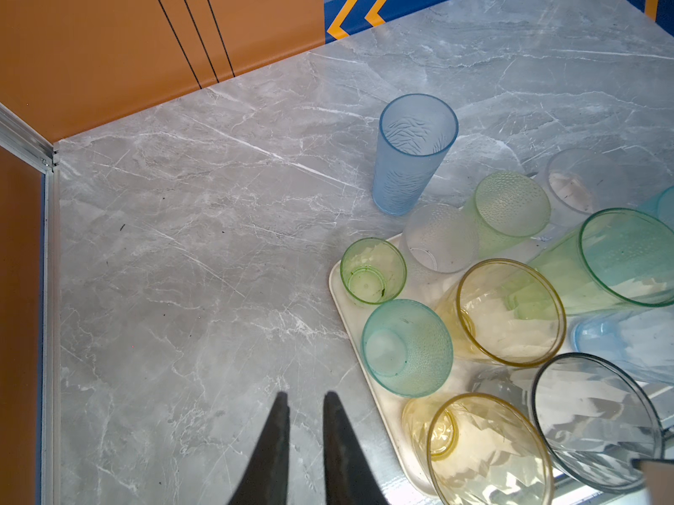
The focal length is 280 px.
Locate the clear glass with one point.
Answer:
[573, 183]

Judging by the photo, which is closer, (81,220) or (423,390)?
(423,390)

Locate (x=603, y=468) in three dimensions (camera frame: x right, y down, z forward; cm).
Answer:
(19.3, 14.8, 23.5)

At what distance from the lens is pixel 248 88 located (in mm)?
529

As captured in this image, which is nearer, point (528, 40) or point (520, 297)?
point (520, 297)

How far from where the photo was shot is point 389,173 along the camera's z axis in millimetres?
348

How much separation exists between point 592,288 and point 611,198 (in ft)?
0.827

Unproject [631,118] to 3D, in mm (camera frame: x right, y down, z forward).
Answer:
(459, -198, 500)

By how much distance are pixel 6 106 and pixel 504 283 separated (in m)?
0.791

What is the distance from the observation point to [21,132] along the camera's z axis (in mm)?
459

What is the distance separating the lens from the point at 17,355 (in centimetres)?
36.1

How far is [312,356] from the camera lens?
371mm

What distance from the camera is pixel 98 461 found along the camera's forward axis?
12.86 inches

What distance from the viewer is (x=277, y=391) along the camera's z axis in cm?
35.7

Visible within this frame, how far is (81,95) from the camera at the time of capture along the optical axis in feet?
1.541

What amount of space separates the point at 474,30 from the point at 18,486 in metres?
0.979

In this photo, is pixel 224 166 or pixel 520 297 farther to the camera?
pixel 224 166

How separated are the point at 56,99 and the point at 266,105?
38.1 centimetres
